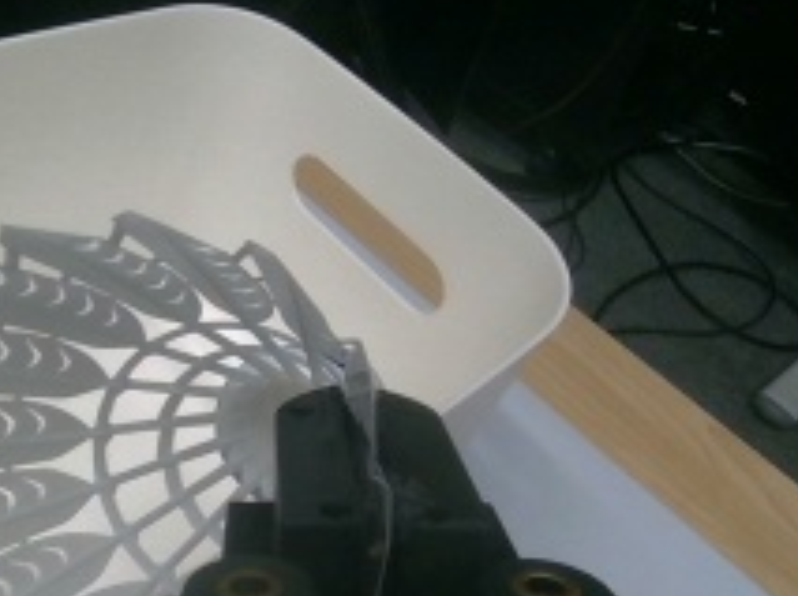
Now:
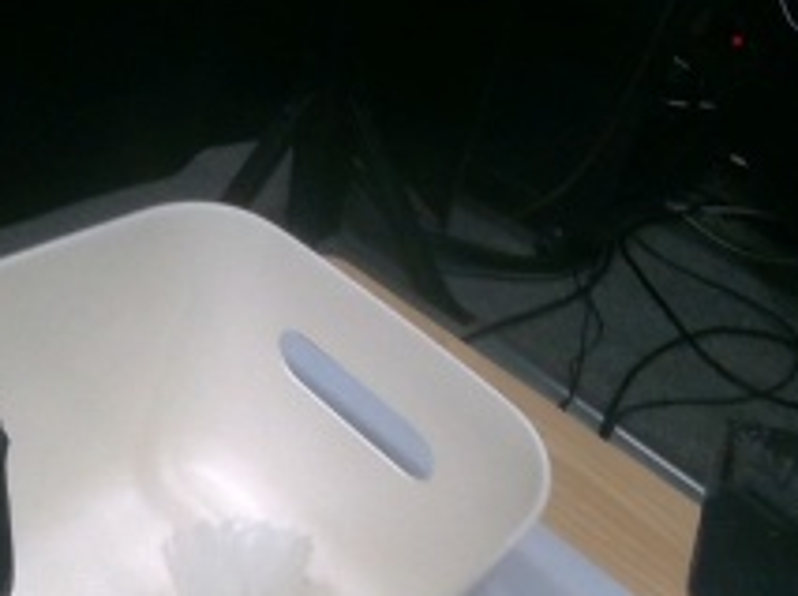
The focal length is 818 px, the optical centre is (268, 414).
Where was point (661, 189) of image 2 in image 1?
[657, 117]
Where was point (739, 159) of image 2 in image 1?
[738, 96]
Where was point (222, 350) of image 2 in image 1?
[231, 177]
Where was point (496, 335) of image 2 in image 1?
hidden
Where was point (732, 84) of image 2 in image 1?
[742, 12]
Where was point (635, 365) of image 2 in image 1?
[612, 292]
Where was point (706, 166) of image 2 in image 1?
[704, 99]
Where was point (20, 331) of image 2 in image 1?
[27, 123]
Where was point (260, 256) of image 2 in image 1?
[282, 70]
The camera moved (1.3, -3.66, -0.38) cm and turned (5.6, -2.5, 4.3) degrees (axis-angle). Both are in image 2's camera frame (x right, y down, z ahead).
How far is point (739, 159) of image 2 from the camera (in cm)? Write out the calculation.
Same point in image 1: (738, 96)
Lens distortion: small
Corrected for the turn = (738, 96) rotated by (-5.6, 2.5, -4.3) degrees = (747, 143)
Parallax in y = 143 - 159 = -16 px
Pixels from centre = 143 - 414 = -271 px
Depth = (focal length * move down - pixels from centre * move ahead) / parallax = (818 * (-3.66) - (-271) * (-0.38)) / (-16) = (-2993.88 - 102.98) / (-16) = -3096.86 / (-16) = 193.6 cm
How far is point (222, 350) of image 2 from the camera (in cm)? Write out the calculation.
Same point in image 1: (231, 177)
Lens distortion: small
Corrected for the turn = (231, 177) rotated by (-5.6, 2.5, -4.3) degrees = (253, 264)
Parallax in y = 264 - 350 = -86 px
Pixels from centre = 264 - 414 = -150 px
Depth = (focal length * move down - pixels from centre * move ahead) / parallax = (818 * (-3.66) - (-150) * (-0.38)) / (-86) = (-2993.88 - 57) / (-86) = -3050.88 / (-86) = 35.5 cm
